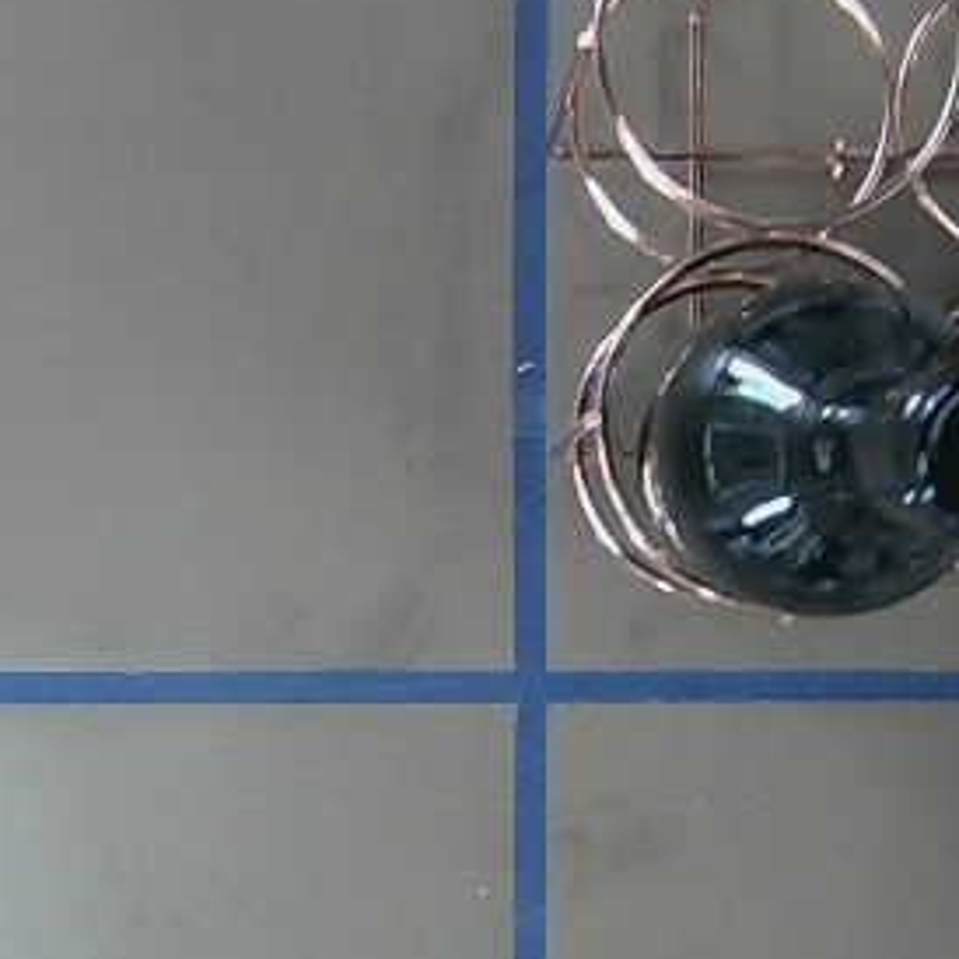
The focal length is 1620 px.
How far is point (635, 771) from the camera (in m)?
0.496
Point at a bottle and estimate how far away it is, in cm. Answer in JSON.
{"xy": [827, 456], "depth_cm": 29.9}
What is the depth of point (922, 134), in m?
0.488
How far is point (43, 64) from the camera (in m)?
0.474
